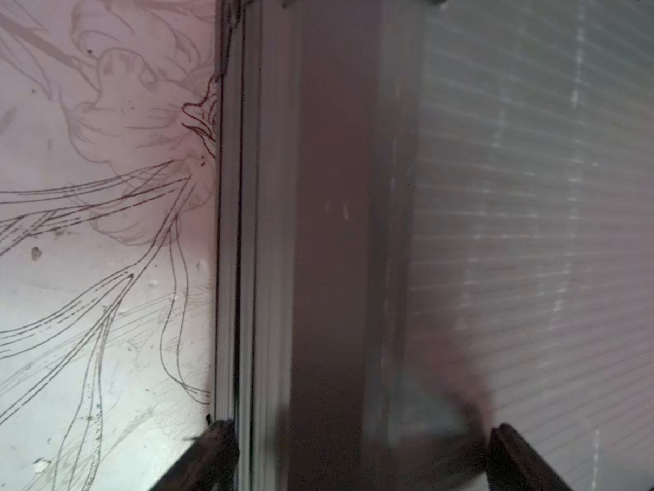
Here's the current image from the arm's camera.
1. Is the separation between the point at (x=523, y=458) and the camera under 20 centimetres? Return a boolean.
True
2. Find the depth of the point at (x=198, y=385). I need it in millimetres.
162 millimetres.
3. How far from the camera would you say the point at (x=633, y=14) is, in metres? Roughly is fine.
0.10 metres.
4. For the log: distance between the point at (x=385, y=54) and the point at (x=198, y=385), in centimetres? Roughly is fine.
15 centimetres.
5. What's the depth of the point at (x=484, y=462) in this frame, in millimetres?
93 millimetres.
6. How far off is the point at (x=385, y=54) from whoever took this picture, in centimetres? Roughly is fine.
7 centimetres.
